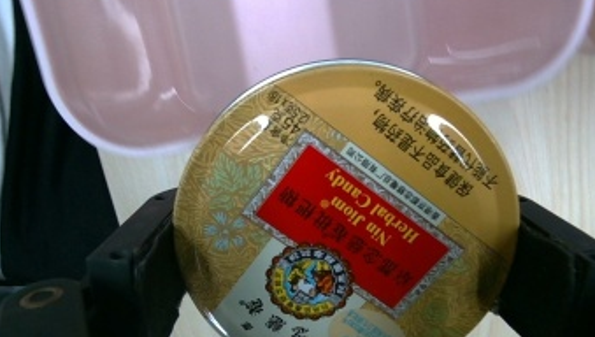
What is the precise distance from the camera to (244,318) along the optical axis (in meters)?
0.072

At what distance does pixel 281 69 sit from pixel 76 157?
19.2 centimetres

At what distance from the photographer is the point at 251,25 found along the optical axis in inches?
9.02

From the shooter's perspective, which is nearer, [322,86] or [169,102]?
[322,86]

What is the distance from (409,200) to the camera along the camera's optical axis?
0.214ft

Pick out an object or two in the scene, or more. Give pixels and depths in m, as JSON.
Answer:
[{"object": "tin", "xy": [344, 220], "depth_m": 0.067}]

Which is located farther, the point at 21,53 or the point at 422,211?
the point at 21,53

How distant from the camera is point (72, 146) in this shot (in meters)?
0.307

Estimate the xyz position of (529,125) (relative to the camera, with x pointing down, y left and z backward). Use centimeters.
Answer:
(-2.7, -14.8, -24.3)

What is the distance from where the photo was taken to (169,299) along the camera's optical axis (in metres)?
0.072

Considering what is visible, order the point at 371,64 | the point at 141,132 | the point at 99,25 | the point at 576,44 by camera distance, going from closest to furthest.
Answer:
the point at 371,64 < the point at 576,44 < the point at 141,132 < the point at 99,25

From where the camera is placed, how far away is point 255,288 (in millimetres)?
70

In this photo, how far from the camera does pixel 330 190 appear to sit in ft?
0.215

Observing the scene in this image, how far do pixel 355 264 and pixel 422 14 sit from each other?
8.06 inches

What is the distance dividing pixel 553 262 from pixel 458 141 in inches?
1.03

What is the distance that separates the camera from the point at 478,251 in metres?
0.067

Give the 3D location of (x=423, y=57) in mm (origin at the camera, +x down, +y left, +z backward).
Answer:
(-68, -77, -234)
